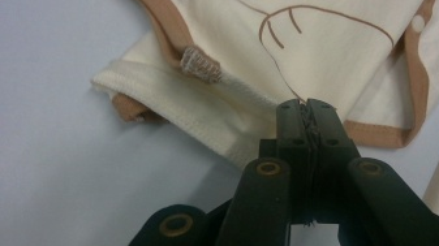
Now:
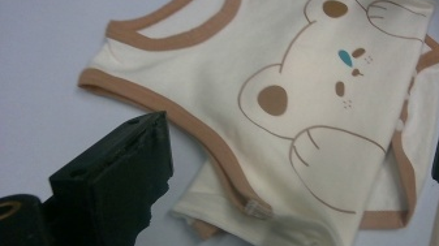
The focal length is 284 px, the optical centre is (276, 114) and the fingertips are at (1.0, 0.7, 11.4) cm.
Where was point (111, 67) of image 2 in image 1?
out of view
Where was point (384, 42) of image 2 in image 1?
out of view
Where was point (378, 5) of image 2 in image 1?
out of view
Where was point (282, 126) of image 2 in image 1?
out of view
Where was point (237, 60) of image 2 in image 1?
out of view
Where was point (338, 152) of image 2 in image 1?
[327, 40]
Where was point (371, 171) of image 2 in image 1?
[371, 61]
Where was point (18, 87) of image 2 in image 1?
out of view
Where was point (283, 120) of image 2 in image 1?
out of view
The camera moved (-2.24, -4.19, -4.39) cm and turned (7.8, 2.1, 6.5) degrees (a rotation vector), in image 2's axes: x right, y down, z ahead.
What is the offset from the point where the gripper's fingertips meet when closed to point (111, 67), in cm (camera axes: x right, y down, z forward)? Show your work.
In image 1: out of view, so can't triangulate
Depth ~ 19.3 cm
Right of the camera = (x - centre x) * depth / focal length = (111 - 276) * 19.3 / 284 = -11.2 cm
Down from the camera = (y - centre y) * depth / focal length = (67 - 114) * 19.3 / 284 = -3.2 cm
Offset = (right, down, depth) - fingertips = (-11.2, -3.2, 19.3) - (1.0, 0.7, 11.4) = (-12.2, -3.9, 7.9) cm
Would the fingertips close on that exact spot? no
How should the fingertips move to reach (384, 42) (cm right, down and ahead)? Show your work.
In image 1: out of view, so can't triangulate
Depth ~ 24.1 cm
Right of the camera ~ 9.3 cm
Down from the camera ~ -6.2 cm
Offset = (right, down, depth) - fingertips = (9.3, -6.2, 24.1) - (1.0, 0.7, 11.4) = (8.3, -6.9, 12.7) cm
Would the fingertips close on that exact spot? no
